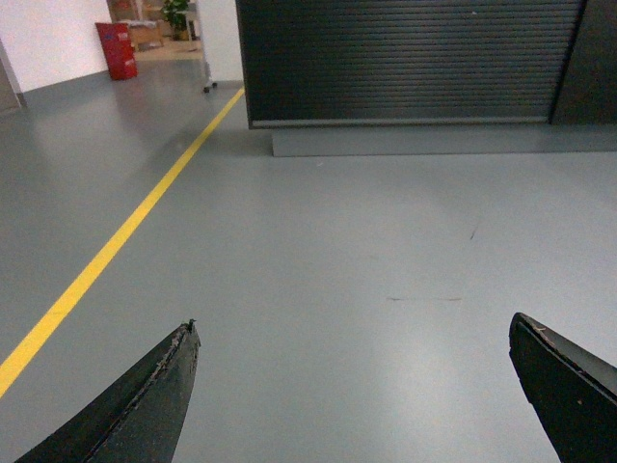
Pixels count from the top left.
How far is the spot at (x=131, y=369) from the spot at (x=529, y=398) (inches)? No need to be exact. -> About 4 in, straight-line.
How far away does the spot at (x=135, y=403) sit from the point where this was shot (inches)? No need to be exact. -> The camera is 3 in from the spot at (x=135, y=403).
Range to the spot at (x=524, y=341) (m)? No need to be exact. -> The spot at (x=524, y=341) sits about 0.09 m away.
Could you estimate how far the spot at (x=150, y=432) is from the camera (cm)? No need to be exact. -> Roughly 8 cm.
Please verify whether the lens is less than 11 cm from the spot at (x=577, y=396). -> yes
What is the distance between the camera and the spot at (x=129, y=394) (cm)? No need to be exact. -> I'd estimate 7 cm.
